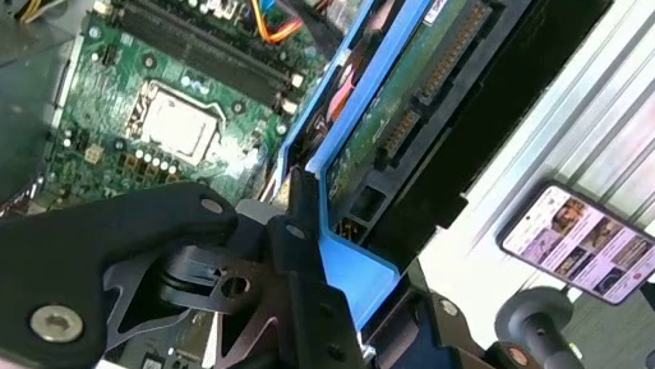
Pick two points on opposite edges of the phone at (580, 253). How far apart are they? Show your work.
True span ≈ 8.1 cm
Edges: (566, 282), (603, 208)
Span in the image = √((603 − 566)² + (282 − 208)²) = 83 px
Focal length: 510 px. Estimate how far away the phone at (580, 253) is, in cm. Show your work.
Distance = focal length × true span ÷ span in the image = 510 × 8.1 ÷ 83 = 49.8 cm
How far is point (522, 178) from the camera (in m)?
0.455
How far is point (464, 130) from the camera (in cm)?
11.8
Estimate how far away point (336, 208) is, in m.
0.137
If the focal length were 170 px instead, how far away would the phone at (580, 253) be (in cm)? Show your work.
Distance = focal length × true span ÷ span in the image = 170 × 8.1 ÷ 83 = 16.6 cm
